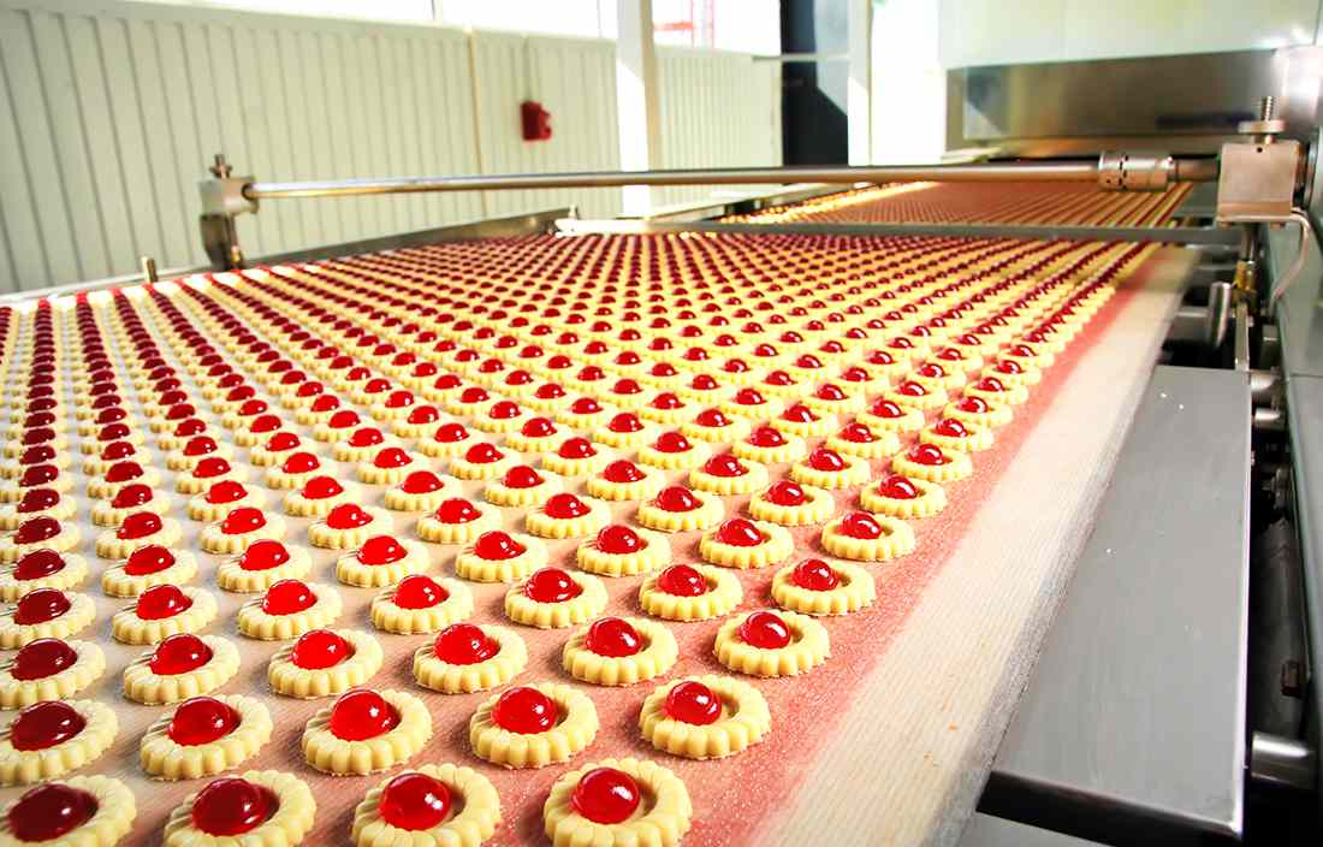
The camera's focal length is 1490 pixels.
Compute the real length of the jam-filled cookie at <705, 716>. Measure in centimeters. -> 5.4 cm.
Whats the length of the red jam filling at <233, 806>
Measure in centimeters. -> 3.4 cm.
